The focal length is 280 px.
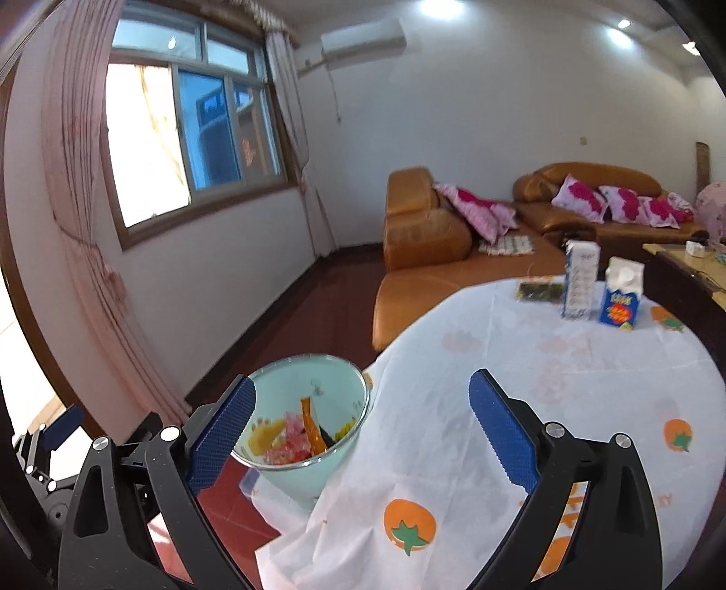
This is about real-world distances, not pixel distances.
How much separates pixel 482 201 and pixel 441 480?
1.83 m

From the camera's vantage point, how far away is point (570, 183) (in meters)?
1.78

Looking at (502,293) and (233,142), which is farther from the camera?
(233,142)

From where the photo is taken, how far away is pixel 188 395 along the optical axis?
113.7 cm

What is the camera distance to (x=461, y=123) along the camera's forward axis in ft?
7.12

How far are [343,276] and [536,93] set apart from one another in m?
2.78

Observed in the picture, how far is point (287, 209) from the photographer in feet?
7.40

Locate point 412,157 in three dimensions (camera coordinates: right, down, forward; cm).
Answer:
(51.4, -135.0, 242.7)

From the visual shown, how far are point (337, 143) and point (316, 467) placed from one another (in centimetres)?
280.9

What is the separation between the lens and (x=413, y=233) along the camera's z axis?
4.329 feet

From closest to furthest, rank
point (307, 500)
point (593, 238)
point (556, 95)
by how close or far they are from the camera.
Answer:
point (307, 500) < point (593, 238) < point (556, 95)

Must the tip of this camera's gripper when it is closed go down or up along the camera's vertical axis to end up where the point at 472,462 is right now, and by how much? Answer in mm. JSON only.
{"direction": "down", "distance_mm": 124}

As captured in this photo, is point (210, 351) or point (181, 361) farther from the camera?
point (210, 351)

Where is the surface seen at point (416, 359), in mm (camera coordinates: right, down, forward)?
(81, 87, 388)

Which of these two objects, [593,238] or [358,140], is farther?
[358,140]

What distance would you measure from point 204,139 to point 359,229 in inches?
70.11

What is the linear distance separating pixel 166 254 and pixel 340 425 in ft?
3.78

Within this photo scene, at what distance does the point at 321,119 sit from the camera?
239.7 centimetres

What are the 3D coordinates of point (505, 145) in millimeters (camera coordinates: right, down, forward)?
(1416, -1481, 2158)

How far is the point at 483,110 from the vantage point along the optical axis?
2.06 metres

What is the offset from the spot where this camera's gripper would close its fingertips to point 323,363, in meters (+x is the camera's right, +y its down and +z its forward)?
(-0.060, 0.071, 0.322)

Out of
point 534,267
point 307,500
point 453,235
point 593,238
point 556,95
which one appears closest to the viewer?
point 307,500

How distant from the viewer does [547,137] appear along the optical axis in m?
1.99

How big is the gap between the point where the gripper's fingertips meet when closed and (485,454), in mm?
200

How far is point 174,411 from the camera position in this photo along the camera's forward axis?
902 mm

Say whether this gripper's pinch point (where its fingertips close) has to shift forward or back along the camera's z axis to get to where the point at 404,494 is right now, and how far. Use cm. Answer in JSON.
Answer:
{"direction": "forward", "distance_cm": 8.1}

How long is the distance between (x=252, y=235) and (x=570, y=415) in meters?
1.91
